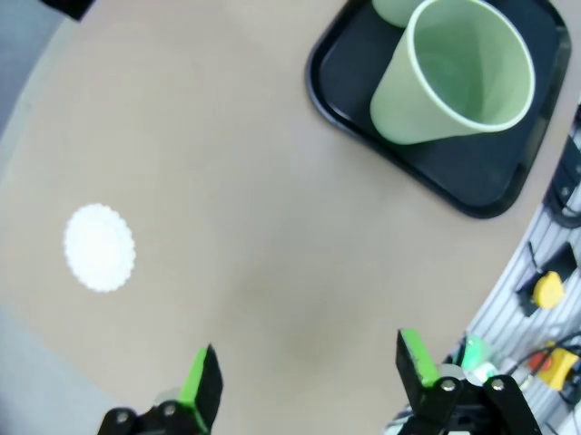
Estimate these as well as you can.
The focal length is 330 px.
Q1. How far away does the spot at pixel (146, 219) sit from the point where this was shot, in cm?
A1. 32.4 cm

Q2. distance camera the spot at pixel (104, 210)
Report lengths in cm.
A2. 32.4 cm

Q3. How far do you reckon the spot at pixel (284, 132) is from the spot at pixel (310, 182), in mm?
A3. 54 mm

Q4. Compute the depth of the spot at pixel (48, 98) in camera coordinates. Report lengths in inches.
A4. 12.2 in

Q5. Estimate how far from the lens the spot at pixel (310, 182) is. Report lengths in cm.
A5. 31.5 cm

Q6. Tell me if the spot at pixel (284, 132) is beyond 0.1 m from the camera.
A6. Yes

